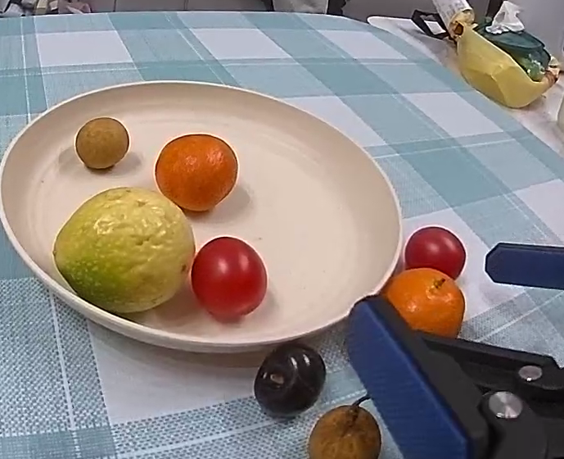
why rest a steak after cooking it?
Resting lets the juices settle so less runs out when you cut it.
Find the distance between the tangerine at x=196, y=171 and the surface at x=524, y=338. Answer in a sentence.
Between the tangerine at x=196, y=171 and the surface at x=524, y=338, the distance is 19.1 centimetres.
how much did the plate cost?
Can't tell from a photo.
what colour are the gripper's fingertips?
They're dark blue.
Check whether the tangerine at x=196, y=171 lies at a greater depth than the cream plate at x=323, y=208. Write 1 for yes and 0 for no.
0
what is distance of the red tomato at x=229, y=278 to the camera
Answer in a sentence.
Measured from the camera, the red tomato at x=229, y=278 is 19.1 centimetres away.
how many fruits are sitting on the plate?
There are four on the plate.
